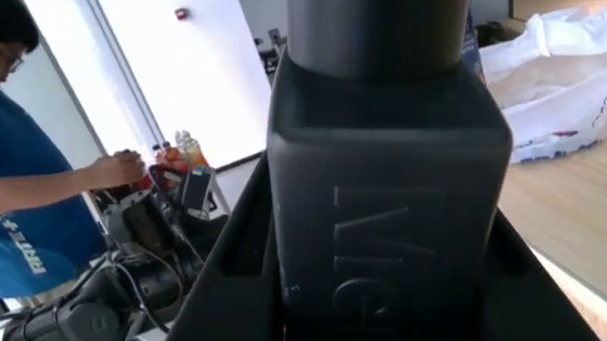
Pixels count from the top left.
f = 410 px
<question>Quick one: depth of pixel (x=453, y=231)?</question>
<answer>0.065 m</answer>
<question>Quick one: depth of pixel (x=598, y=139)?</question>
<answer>0.421 m</answer>
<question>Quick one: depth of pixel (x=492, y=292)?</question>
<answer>0.074 m</answer>
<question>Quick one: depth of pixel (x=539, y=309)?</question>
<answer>0.070 m</answer>
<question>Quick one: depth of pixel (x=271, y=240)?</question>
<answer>0.087 m</answer>
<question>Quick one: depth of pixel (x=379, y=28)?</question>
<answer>0.063 m</answer>
